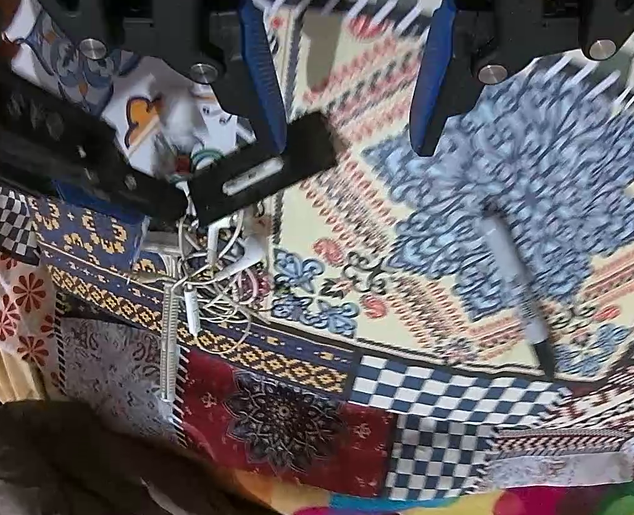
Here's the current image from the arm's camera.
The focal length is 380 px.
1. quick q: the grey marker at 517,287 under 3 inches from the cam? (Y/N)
N
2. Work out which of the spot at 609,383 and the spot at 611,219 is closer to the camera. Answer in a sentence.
Between the spot at 609,383 and the spot at 611,219, the one more in the foreground is the spot at 611,219.
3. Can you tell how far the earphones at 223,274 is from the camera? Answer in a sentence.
The earphones at 223,274 has a depth from the camera of 7.2 inches.
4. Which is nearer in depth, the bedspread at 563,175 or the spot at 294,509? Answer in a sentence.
Of the bedspread at 563,175 and the spot at 294,509, the one in front from the camera's view is the bedspread at 563,175.
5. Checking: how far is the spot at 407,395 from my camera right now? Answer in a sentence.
The spot at 407,395 is at a depth of 9.5 inches.
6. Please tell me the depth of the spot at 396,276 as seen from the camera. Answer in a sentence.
Along the camera's viewing axis, the spot at 396,276 is 7.3 inches out.
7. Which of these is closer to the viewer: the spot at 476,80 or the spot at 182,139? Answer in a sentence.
Looking at the spot at 476,80 and the spot at 182,139, what sits nearer the lens is the spot at 476,80.
